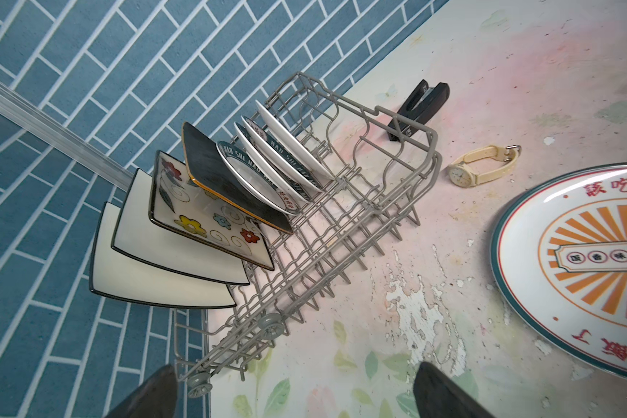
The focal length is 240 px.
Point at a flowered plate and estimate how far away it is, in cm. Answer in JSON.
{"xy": [186, 209], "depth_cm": 35.7}
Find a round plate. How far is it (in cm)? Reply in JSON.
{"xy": [571, 235], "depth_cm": 22.8}
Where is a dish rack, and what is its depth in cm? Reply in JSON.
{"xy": [383, 172], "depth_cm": 38.4}
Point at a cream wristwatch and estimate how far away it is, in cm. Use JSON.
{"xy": [463, 176], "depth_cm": 30.3}
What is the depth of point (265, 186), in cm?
40.5
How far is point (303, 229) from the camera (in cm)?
43.1
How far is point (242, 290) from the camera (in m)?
0.451
